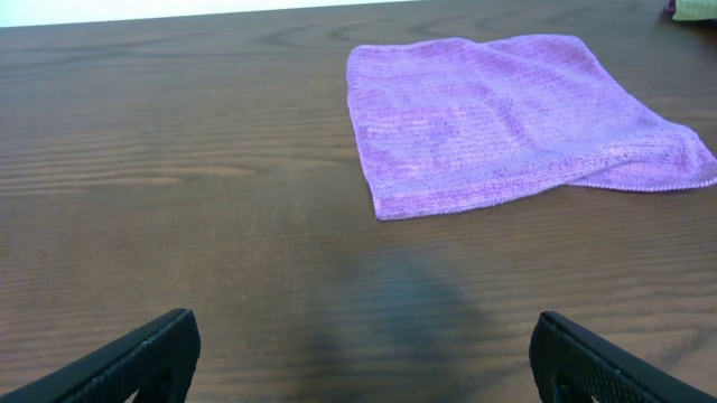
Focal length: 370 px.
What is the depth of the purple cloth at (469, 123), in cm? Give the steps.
Real size ≈ 29.2 cm
Opposite edges: (355, 135), (642, 105)
Size in pixels = √((642 - 355)² + (135 - 105)²) = 289 px
Depth = focal length · real size / size in pixels = 370 · 29.2 / 289 = 37.4 cm
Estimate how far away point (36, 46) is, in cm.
46.6
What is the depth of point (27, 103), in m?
0.379
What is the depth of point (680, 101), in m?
0.377
